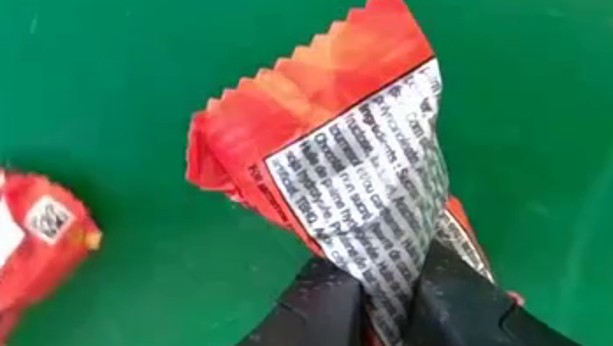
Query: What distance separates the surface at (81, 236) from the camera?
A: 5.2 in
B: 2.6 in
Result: A
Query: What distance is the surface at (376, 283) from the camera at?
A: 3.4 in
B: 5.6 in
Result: A
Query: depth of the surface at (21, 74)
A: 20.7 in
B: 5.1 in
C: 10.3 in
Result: B
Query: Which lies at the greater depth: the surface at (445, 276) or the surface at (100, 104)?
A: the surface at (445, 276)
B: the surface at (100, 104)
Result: B
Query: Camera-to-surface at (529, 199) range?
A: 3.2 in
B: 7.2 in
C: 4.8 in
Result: C
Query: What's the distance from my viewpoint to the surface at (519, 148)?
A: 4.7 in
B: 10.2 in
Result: A
